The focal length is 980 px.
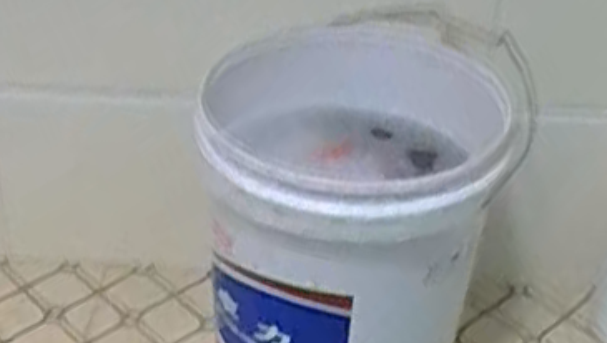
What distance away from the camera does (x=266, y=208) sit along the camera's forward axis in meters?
0.86

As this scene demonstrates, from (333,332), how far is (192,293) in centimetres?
32.3

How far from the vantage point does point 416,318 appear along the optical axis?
96.5cm

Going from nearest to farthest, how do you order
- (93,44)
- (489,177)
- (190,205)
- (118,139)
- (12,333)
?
1. (489,177)
2. (93,44)
3. (12,333)
4. (118,139)
5. (190,205)

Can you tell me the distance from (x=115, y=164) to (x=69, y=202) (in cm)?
14.2

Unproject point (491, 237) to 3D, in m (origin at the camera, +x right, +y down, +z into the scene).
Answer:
(0.218, 0.077, 1.157)

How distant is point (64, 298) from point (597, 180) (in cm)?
66.6

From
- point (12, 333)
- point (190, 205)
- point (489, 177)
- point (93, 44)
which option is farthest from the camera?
point (190, 205)

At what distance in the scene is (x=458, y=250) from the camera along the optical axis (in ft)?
3.05

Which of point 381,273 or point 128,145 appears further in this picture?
point 128,145

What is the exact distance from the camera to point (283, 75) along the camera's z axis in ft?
3.39

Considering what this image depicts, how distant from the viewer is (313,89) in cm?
106.7

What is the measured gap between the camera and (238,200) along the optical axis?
2.863 feet

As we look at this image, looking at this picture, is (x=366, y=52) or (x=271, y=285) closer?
(x=271, y=285)

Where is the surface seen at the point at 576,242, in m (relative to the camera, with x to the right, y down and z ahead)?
(0.323, 0.084, 1.189)

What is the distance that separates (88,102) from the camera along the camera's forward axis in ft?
3.96

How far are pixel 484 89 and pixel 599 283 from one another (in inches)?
11.06

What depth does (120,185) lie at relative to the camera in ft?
4.90

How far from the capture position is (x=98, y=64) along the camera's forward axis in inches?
43.19

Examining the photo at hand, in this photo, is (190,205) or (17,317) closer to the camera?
(17,317)

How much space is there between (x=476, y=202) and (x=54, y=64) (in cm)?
49.1

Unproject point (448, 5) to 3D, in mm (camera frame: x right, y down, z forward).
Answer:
(153, -176, 1061)

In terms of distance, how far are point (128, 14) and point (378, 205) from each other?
33.2cm
